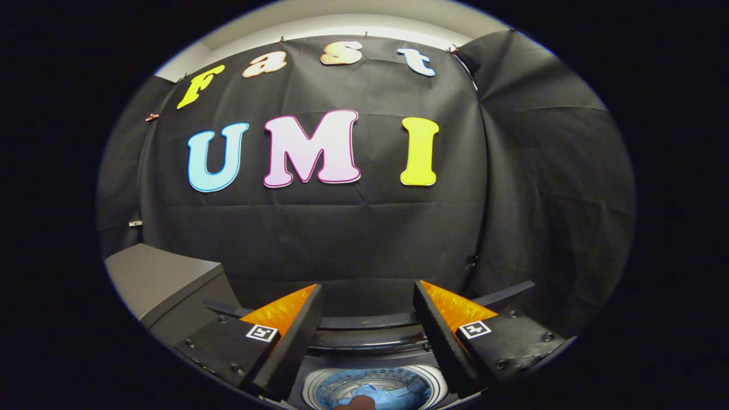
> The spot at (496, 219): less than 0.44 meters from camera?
no
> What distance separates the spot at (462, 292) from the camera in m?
0.802
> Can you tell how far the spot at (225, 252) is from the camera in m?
0.593
